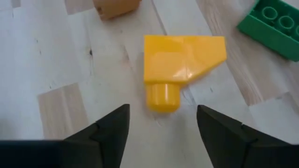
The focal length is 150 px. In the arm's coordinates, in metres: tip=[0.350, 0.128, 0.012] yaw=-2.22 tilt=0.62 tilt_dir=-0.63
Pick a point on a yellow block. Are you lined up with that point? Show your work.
Yellow block: pixel (180, 58)
Where the gripper would land if lowered straight down: (164, 110)
Error right in the image ≈ 0.012 m
Error up in the image ≈ 0.037 m
Image right, in the arm's axes = (cos(yaw), sin(yaw)) = (cos(-2.22), sin(-2.22)) = (-0.605, -0.797)
Image up, in the arm's axes = (-sin(yaw), cos(yaw)) = (0.797, -0.605)
Move = error right × image right + error up × image up = 0.012 × (-0.605, -0.797) + 0.037 × (0.797, -0.605) = (0.022, -0.032) m
Target = tip + move = (0.350, 0.128) + (0.022, -0.032) = (0.372, 0.096) m
Distance to move = √(0.022² + (-0.032)²) = 0.039 m
Lined up (within 0.02 m)? 0.039 ≥ 0.02, so no
